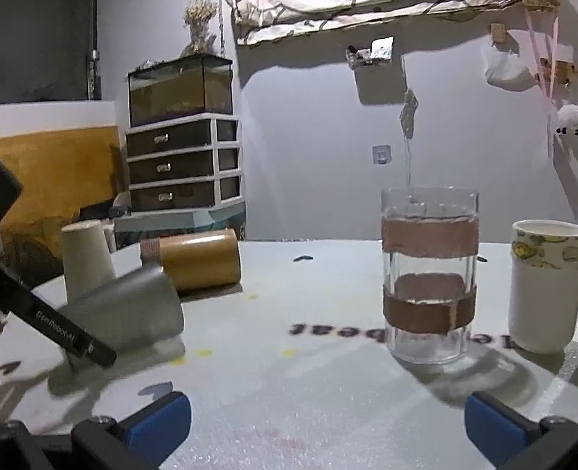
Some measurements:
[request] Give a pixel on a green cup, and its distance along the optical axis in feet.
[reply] Not found.
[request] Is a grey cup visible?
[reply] Yes.
